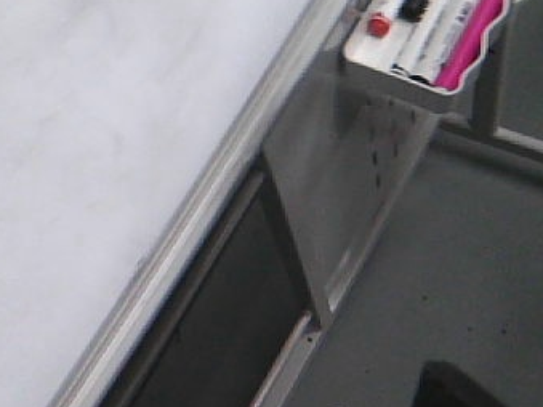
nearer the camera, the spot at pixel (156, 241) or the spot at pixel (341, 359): The spot at pixel (156, 241).
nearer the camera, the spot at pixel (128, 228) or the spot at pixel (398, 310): The spot at pixel (128, 228).
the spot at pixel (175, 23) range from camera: 35.3cm.
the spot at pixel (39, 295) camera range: 32.1cm.
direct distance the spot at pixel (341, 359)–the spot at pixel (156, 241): 90.4cm.
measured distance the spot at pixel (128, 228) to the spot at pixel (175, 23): 9.5cm.
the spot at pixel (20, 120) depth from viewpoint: 30.9cm.
